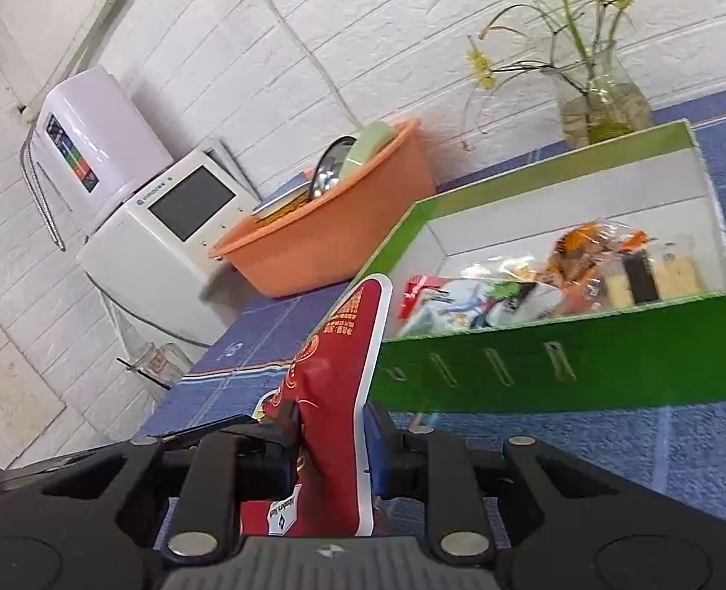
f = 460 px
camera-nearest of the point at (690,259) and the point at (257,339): point at (690,259)
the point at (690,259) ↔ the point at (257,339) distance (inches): 20.6
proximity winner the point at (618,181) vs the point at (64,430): point at (618,181)
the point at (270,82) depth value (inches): 28.9
